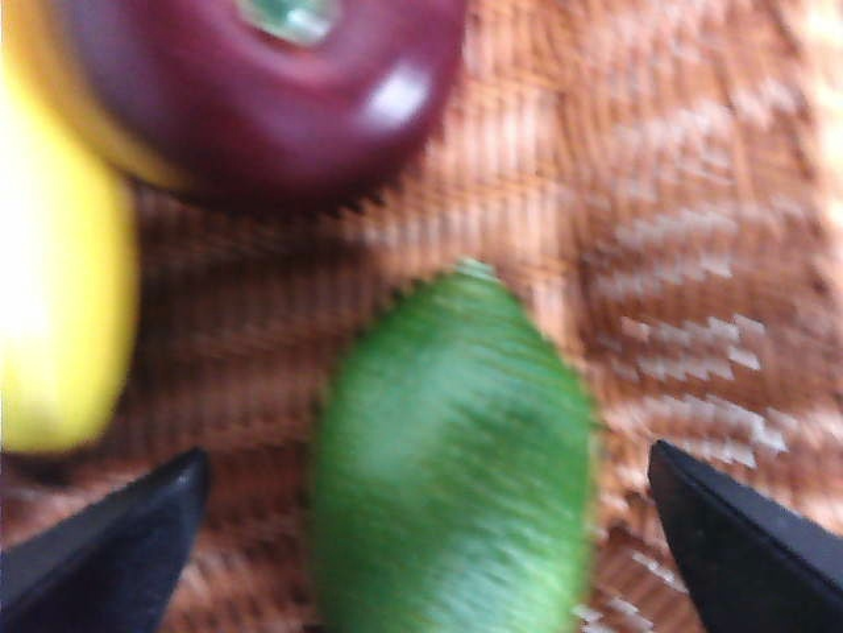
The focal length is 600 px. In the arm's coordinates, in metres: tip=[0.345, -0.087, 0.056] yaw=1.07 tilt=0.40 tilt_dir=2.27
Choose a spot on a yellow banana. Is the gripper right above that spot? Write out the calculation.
Yellow banana: at (59, 302)
Where the gripper would land: (436, 460)
Gap right in the image ~ -0.065 m
Gap up in the image ~ 0.032 m
Image right, in the arm's axes = (cos(yaw), sin(yaw)) = (cos(1.07), sin(1.07)) = (0.480, 0.877)
Image up, in the arm's axes = (-sin(yaw), cos(yaw)) = (-0.877, 0.480)
Move = gap right * image right + gap up * image up = -0.065 * (0.480, 0.877) + 0.032 * (-0.877, 0.480) = (-0.059, -0.042) m
Goal = tip + move = (0.345, -0.087) + (-0.059, -0.042) = (0.286, -0.129) m
Distance to move = sqrt((-0.059)**2 + (-0.042)**2) = 0.072 m
Lined up (within 0.02 m)? 0.072 >= 0.02, so no
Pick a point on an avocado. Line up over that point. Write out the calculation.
Avocado: at (455, 454)
Where the gripper would land: (436, 460)
Gap right in the image ~ -0.001 m
Gap up in the image ~ 0.006 m
Image right, in the arm's axes = (cos(yaw), sin(yaw)) = (cos(1.07), sin(1.07)) = (0.480, 0.877)
Image up, in the arm's axes = (-sin(yaw), cos(yaw)) = (-0.877, 0.480)
Move = gap right * image right + gap up * image up = -0.001 * (0.480, 0.877) + 0.006 * (-0.877, 0.480) = (-0.006, 0.002) m
Goal = tip + move = (0.345, -0.087) + (-0.006, 0.002) = (0.339, -0.085) m
Distance to move = sqrt((-0.006)**2 + 0.002**2) = 0.006 m
Lined up already (within 0.02 m)? 0.006 < 0.02, so yes
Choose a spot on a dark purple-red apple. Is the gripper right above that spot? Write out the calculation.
Dark purple-red apple: at (264, 92)
Where the gripper would land: (436, 460)
Gap right in the image ~ -0.030 m
Gap up in the image ~ 0.059 m
Image right, in the arm's axes = (cos(yaw), sin(yaw)) = (cos(1.07), sin(1.07)) = (0.480, 0.877)
Image up, in the arm's axes = (-sin(yaw), cos(yaw)) = (-0.877, 0.480)
Move = gap right * image right + gap up * image up = -0.030 * (0.480, 0.877) + 0.059 * (-0.877, 0.480) = (-0.066, 0.002) m
Goal = tip + move = (0.345, -0.087) + (-0.066, 0.002) = (0.279, -0.085) m
Distance to move = sqrt((-0.066)**2 + 0.002**2) = 0.066 m
Lined up (within 0.02 m)? 0.066 >= 0.02, so no
